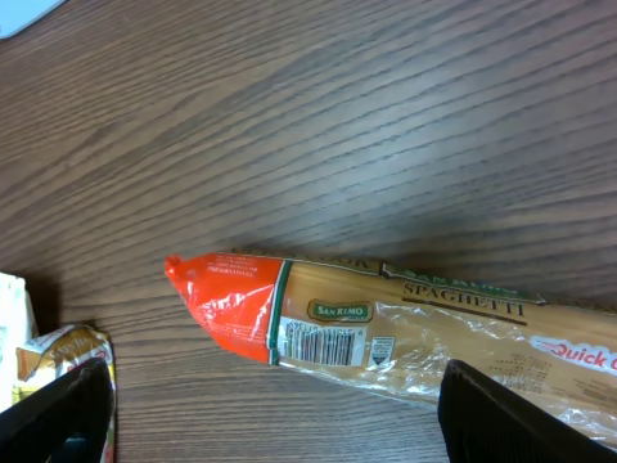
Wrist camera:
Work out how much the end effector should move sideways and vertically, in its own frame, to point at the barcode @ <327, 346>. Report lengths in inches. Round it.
It's 1in right and 3in down.
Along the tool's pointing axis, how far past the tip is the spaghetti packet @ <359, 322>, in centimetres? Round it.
Approximately 10cm.
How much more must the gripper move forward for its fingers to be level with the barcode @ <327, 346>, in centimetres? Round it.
Around 9cm forward.
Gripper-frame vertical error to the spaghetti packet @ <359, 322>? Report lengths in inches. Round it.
You'd move 2in down.
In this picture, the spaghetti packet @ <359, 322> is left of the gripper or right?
Going by the photo, right.
